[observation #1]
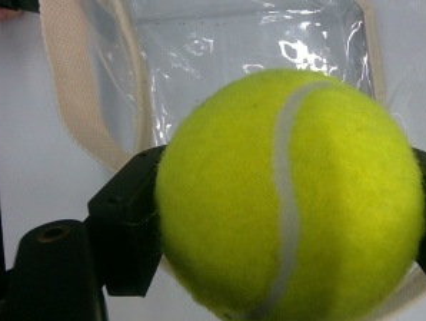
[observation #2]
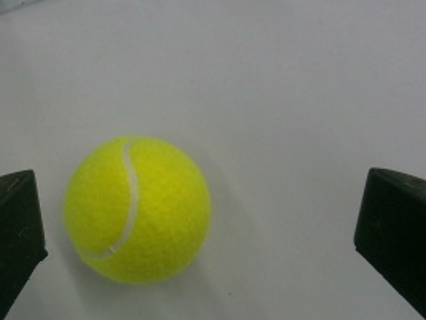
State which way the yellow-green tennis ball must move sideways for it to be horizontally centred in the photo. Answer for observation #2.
Right.
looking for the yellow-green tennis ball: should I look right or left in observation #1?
Right.
